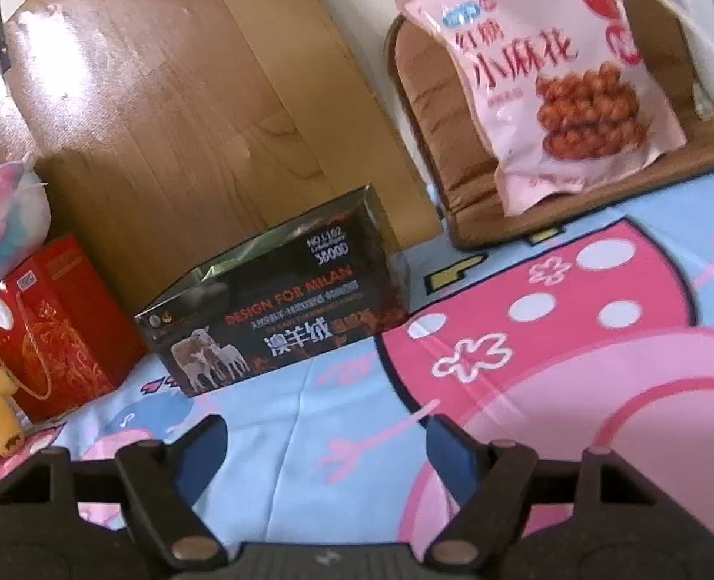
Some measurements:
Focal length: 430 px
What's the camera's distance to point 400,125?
44.5 centimetres
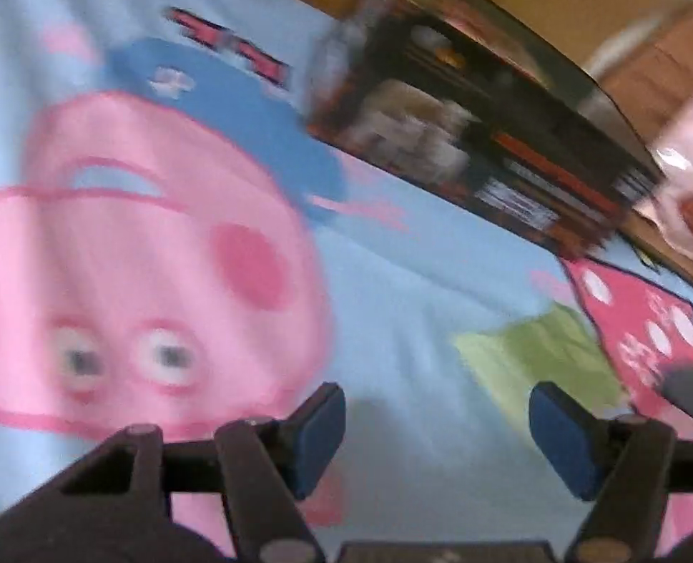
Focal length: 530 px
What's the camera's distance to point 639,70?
41.6 centimetres
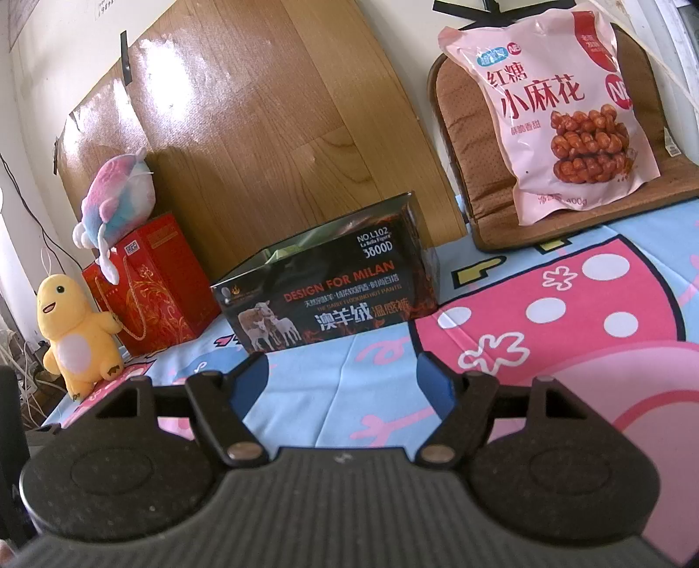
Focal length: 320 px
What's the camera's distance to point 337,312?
26.9 centimetres
